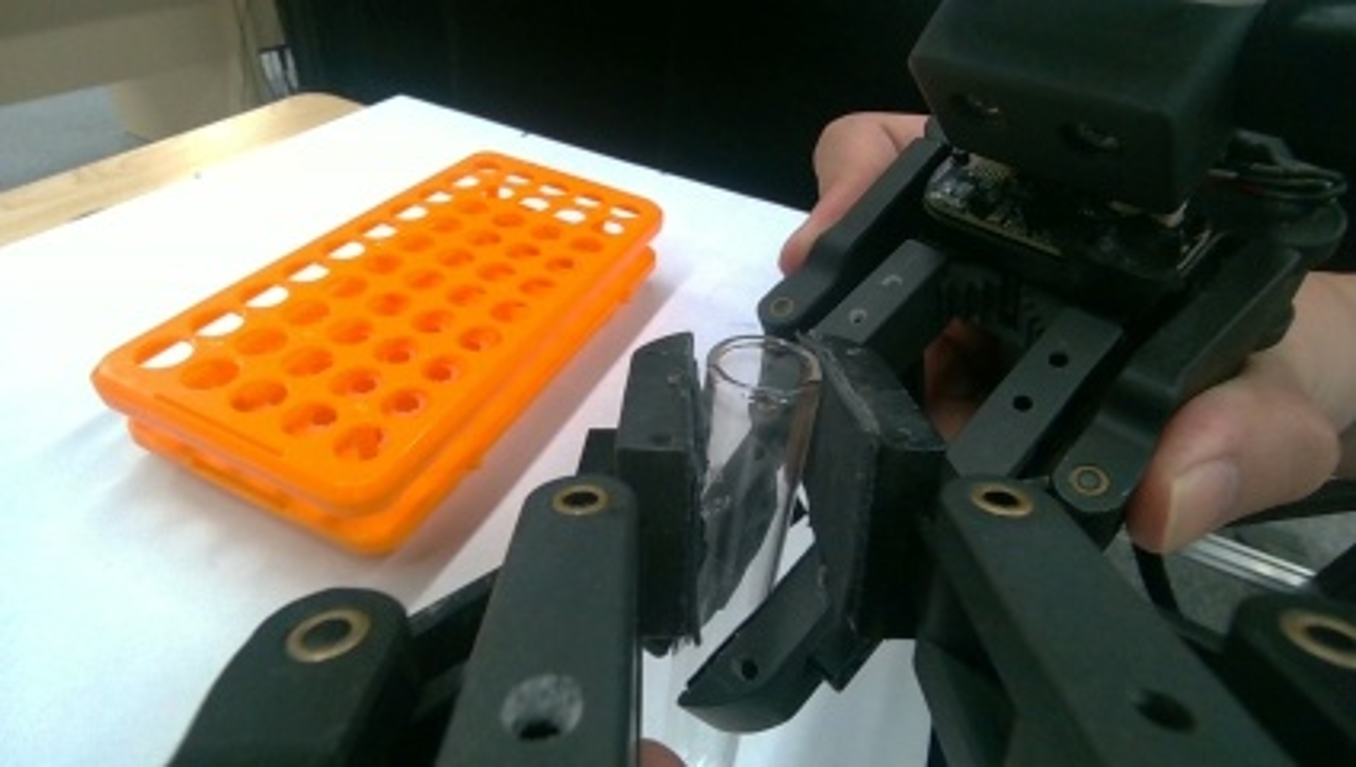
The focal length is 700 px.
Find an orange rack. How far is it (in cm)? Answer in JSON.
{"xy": [331, 388], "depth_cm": 24.8}
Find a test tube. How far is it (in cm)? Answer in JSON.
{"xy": [775, 410], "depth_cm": 8.4}
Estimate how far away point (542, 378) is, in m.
0.305
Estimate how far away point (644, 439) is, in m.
0.080
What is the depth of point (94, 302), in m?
0.338
